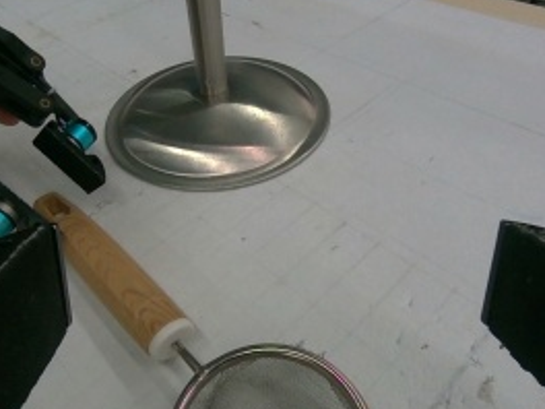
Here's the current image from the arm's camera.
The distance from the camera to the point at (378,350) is 18 cm.
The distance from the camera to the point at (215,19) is 26 cm.
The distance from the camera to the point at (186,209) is 24 cm.
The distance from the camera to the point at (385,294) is 20 cm.
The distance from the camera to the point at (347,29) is 38 cm.
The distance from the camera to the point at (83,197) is 25 cm.
